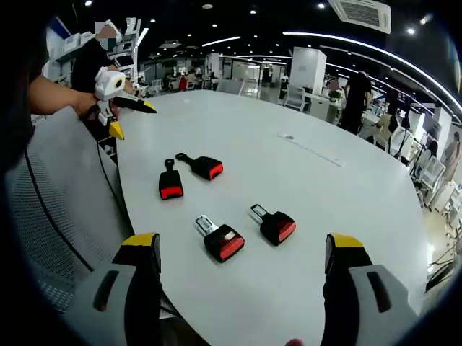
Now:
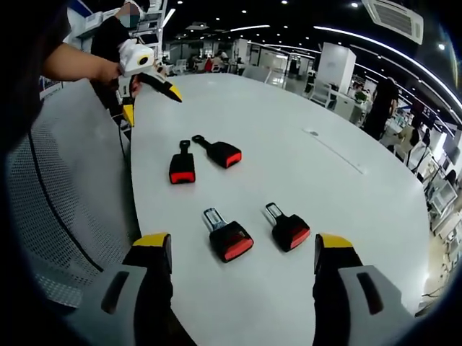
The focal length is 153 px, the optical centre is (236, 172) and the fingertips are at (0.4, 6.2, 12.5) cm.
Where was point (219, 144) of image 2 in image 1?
[201, 159]
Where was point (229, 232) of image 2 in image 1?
[221, 234]
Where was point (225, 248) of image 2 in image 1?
[219, 249]
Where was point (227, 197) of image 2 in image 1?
[214, 205]
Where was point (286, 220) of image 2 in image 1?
[271, 218]
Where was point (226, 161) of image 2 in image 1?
[209, 174]
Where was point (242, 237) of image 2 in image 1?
[233, 237]
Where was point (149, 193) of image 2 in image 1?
[142, 210]
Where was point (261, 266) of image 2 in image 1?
[255, 262]
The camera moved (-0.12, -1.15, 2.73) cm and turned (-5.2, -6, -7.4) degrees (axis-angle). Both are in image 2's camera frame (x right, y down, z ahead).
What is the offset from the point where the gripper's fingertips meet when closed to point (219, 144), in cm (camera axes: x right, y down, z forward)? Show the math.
Match in image 1: (201, 159)
Lens distortion: small
Corrected for the turn = (201, 159) rotated by (5.2, 6, 7.4) degrees = (220, 142)
Disparity in y = 142 - 144 = -2 px, too small to triangulate
Depth ≈ 35.3 cm
Right of the camera ≈ -4.1 cm
Down from the camera ≈ -6.5 cm
Offset = (right, down, depth) - fingertips = (-4.1, -6.5, 35.3) - (0.4, 6.2, 12.5) = (-4.5, -12.7, 22.8) cm
If I closed now, would that point be between the fingertips? no
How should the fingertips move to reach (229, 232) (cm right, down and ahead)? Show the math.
Match in image 1: (221, 234)
Lens distortion: small
Corrected for the turn = (221, 234) rotated by (5.2, 6, 7.4) degrees = (231, 217)
Disparity in y = 217 - 232 = -15 px
Pixels from centre = 217 - 172 = 45 px
Depth = (focal length × move down - pixels from centre × move ahead) / disparity = (153 × (-1.15) - 45 × 2.73) / (-15) = (-175.95 - 122.85) / (-15) = -298.8 / (-15) = 19.9 cm
Right of the camera ≈ -0.9 cm
Down from the camera ≈ 8.3 cm
Offset = (right, down, depth) - fingertips = (-0.9, 8.3, 19.9) - (0.4, 6.2, 12.5) = (-1.3, 2.1, 7.4) cm
If I closed now, would that point be between the fingertips? no
